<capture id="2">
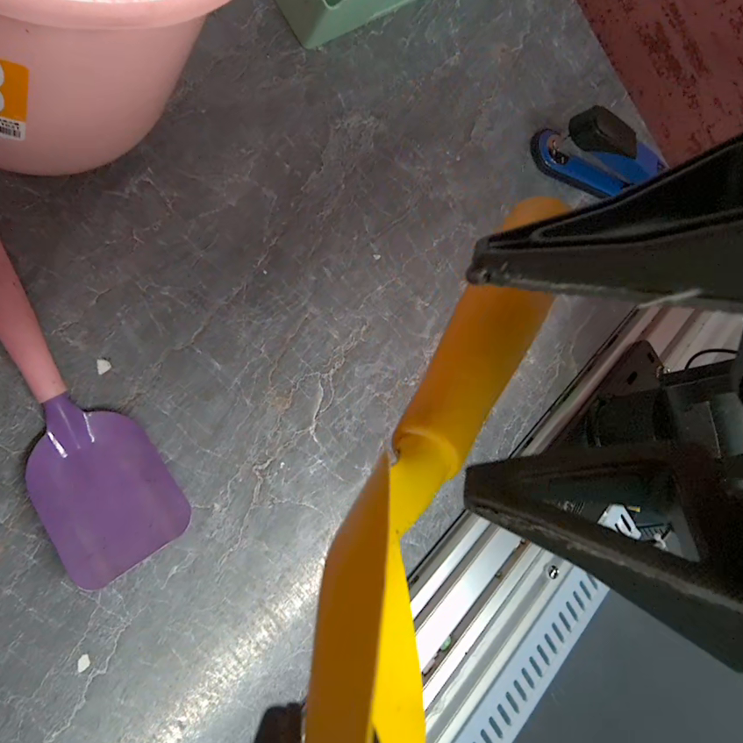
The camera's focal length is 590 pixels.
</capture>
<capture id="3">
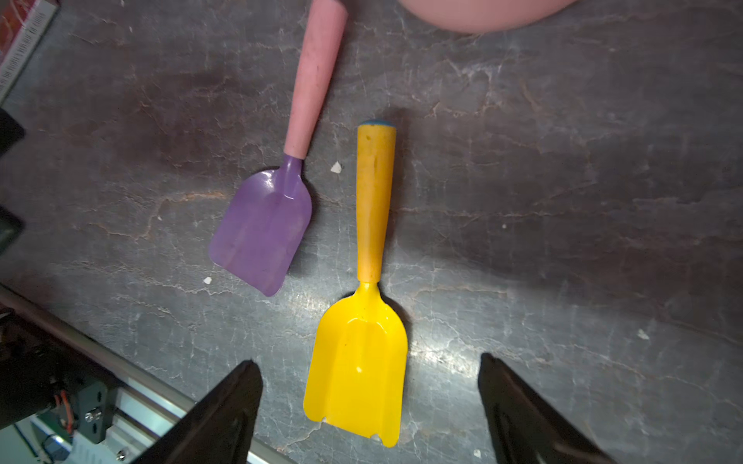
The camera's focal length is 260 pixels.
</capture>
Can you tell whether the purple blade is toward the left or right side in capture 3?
left
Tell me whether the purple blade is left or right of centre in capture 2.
left
